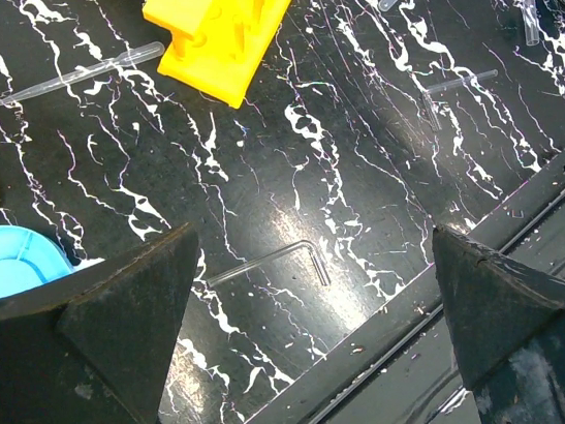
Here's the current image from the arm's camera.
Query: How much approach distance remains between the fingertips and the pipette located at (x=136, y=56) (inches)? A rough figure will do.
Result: 9 in
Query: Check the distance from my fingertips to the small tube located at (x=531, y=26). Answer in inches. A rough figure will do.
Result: 18 in
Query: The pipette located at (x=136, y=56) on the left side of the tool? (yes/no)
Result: yes
